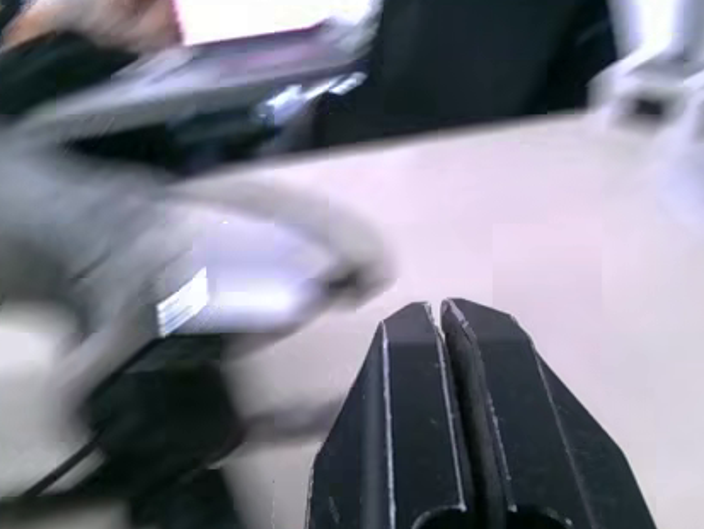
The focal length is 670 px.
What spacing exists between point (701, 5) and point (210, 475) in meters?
0.918

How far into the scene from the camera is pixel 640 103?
763mm

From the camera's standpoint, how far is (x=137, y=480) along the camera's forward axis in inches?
7.86

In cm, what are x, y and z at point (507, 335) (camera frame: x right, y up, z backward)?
(1.9, -0.9, -7.9)

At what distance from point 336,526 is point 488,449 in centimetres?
1.7

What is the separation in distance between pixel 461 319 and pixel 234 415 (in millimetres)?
135

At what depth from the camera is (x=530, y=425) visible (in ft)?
0.217

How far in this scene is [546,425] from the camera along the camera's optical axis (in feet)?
0.218

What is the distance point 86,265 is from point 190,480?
0.081 meters

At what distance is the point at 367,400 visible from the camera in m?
0.071

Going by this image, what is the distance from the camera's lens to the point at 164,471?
0.652ft

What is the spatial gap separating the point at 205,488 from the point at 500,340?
149 mm

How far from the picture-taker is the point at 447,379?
7.3 cm

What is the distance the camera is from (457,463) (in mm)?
62

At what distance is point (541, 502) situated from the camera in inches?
2.29

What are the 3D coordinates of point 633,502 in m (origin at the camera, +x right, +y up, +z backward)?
(0.027, -0.023, -0.061)

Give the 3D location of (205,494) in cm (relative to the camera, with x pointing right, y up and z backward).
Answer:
(-4.4, -6.9, -19.9)
